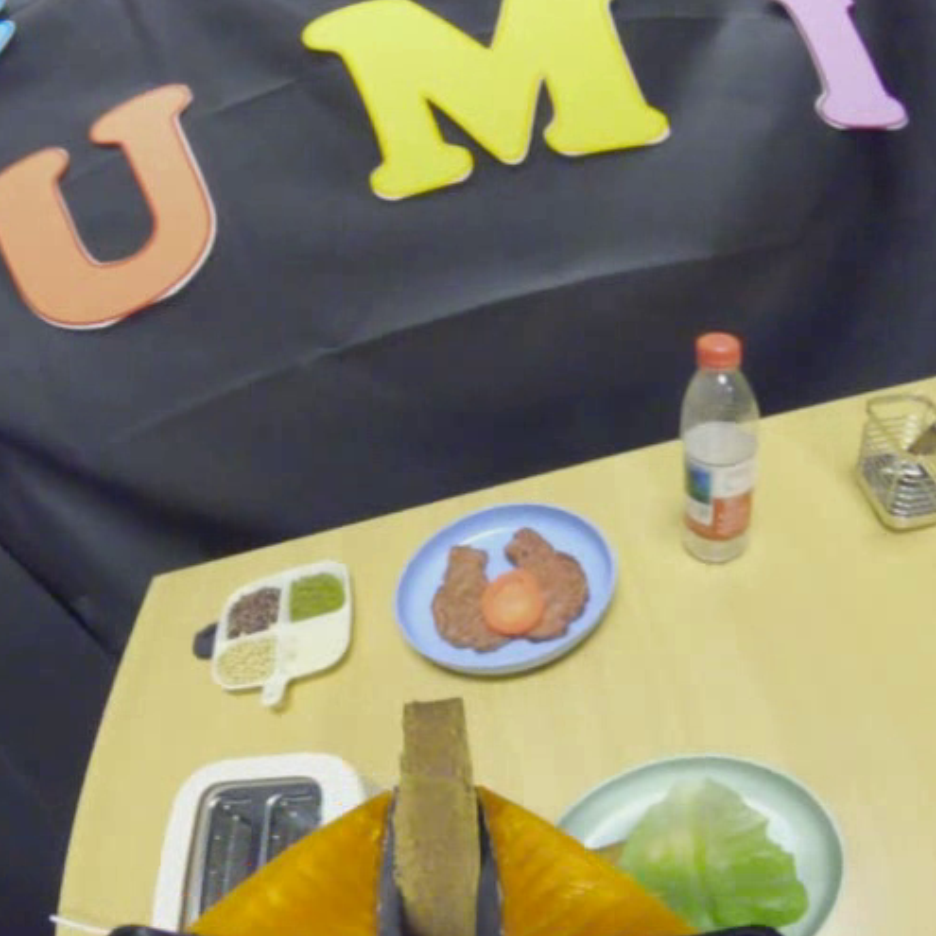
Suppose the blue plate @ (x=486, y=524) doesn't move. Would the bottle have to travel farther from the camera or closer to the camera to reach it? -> farther
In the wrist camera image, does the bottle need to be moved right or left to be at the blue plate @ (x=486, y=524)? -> left
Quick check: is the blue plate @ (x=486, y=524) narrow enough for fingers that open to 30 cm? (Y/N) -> Y
